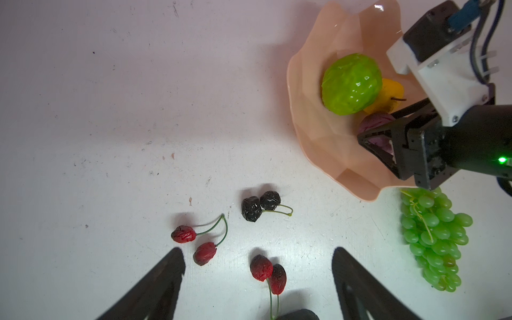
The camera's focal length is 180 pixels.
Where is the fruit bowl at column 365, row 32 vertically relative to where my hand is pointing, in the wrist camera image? Move 0.123 metres up.
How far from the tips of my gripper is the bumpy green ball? Approximately 0.230 metres.
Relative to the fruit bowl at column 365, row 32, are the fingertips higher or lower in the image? The fingertips are lower in the image.
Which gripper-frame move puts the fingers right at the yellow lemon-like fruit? The fingertips need to go 0.186 metres right, 0.036 metres up and 0.196 metres forward.
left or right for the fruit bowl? It's right for the fruit bowl.
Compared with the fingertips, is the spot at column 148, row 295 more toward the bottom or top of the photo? The spot at column 148, row 295 is closer to the bottom edge than the fingertips.
